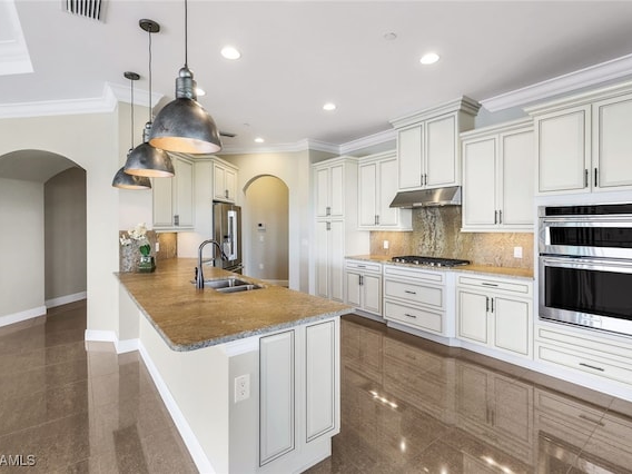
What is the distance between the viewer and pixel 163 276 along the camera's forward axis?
10.3 ft

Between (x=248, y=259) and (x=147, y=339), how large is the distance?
466 cm

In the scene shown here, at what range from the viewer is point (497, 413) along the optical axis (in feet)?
8.04

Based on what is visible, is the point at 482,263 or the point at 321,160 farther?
the point at 321,160

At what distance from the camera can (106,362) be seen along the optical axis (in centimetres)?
338

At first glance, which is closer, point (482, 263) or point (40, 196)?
point (482, 263)

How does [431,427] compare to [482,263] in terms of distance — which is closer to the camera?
[431,427]

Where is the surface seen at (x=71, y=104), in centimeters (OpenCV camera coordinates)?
(-286, -156, 389)

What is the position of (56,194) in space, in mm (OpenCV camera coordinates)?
(-4419, -729, 5653)

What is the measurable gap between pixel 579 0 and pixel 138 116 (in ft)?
13.4

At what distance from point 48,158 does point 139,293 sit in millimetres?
3456

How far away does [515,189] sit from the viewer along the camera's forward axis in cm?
346

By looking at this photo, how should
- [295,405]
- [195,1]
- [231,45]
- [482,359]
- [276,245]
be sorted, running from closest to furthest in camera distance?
[295,405] < [195,1] < [231,45] < [482,359] < [276,245]

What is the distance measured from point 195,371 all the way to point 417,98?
3.59 m

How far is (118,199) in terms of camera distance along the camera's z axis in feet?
12.3

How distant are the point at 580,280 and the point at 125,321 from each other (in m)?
4.46

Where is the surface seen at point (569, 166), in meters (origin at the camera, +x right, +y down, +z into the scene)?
(2.17, -0.61, 2.86)

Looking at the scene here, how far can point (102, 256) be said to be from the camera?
3.82m

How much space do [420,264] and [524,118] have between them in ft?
6.18

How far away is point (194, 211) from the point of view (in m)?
4.94

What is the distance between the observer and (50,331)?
4375mm

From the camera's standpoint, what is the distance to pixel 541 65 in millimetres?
3077

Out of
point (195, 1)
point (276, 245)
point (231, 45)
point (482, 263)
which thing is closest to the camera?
point (195, 1)
